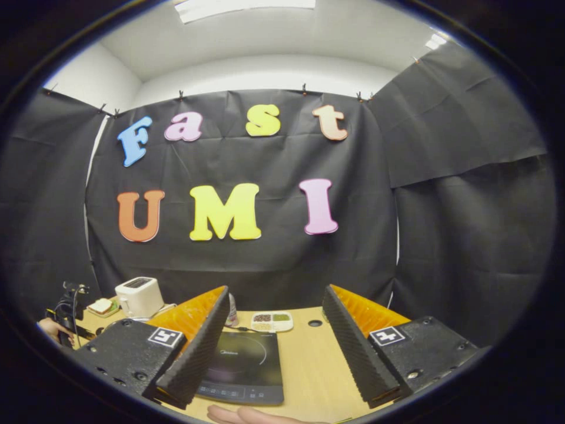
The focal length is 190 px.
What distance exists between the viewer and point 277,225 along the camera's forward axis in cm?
93.2

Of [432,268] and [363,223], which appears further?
[363,223]

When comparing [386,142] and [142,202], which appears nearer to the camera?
[142,202]

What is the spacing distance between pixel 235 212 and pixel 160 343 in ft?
2.93

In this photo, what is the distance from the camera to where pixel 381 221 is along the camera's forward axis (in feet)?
3.05

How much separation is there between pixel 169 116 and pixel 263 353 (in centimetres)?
146.9

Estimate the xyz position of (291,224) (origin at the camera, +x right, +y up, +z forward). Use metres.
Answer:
(0.045, -0.067, 0.935)

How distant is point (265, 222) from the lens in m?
0.93

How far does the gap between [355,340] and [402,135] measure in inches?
43.50

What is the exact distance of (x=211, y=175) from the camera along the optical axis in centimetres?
93.9

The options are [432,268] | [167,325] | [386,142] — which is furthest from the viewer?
[386,142]

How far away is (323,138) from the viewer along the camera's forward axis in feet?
3.33

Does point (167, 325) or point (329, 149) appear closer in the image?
point (167, 325)

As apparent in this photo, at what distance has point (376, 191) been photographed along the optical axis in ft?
3.14

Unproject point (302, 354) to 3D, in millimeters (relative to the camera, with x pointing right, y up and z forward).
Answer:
(64, -472, 407)

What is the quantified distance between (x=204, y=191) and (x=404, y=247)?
3.582ft

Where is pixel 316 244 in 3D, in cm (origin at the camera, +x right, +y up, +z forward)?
(17.2, -18.3, 92.8)

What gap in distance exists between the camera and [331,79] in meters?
1.17

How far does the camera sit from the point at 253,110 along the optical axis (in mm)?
1021

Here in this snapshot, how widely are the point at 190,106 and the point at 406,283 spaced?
5.791 ft

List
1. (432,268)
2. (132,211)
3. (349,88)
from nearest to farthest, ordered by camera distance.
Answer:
(432,268) → (132,211) → (349,88)

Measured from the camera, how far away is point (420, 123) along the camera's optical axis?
2.157ft

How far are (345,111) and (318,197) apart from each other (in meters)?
0.74
